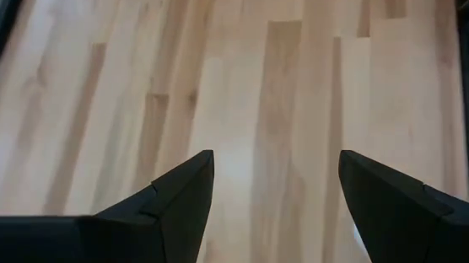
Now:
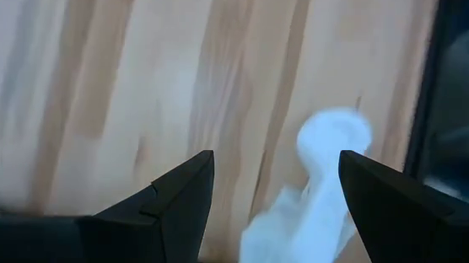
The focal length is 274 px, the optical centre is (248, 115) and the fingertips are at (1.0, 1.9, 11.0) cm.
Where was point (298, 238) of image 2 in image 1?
out of view
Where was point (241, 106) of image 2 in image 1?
[296, 201]
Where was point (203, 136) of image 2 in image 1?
[264, 232]
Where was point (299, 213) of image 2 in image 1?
out of view
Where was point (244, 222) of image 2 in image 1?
out of view
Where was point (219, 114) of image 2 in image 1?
[276, 209]
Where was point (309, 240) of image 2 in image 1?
out of view
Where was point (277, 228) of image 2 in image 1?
out of view
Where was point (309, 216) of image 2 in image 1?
out of view
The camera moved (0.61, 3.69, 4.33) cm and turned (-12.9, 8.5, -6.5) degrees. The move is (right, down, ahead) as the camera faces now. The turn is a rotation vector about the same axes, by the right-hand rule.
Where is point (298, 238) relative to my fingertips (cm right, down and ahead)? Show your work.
Match in image 1: out of view, so can't triangulate
Depth by eye ≈ 22.6 cm
Right of the camera = (x − centre x) × depth ÷ focal length = (298 − 248) × 22.6 ÷ 274 = 4.1 cm
Down from the camera = (y − centre y) × depth ÷ focal length = (238 − 115) × 22.6 ÷ 274 = 10.1 cm
Offset = (right, down, depth) − fingertips = (4.1, 10.1, 22.6) − (1.0, 1.9, 11.0) = (3.1, 8.2, 11.6) cm
Would the fingertips close on that exact spot? no
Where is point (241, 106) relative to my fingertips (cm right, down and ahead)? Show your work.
Match in image 1: (296, 201)
Lens distortion: small
Without the rotation = (296, 201) rotated by (12.9, -8.5, 6.5) degrees = (248, 138)
Parallax in y = 138 − 106 = 32 px
Pixels from centre = 138 − 115 = 23 px
Depth = (focal length × move down − pixels from centre × move ahead) ÷ parallax = (274 × 3.69 − 23 × 4.33) ÷ 32 = (1011.06 − 99.59) ÷ 32 = 911.47 ÷ 32 = 28.5 cm
Right of the camera = (x − centre x) × depth ÷ focal length = (241 − 248) × 28.5 ÷ 274 = -0.7 cm
Down from the camera = (y − centre y) × depth ÷ focal length = (106 − 115) × 28.5 ÷ 274 = -0.9 cm
Offset = (right, down, depth) − fingertips = (-0.7, -0.9, 28.5) − (1.0, 1.9, 11.0) = (-1.7, -2.8, 17.5) cm
Would the fingertips close on that exact spot? no
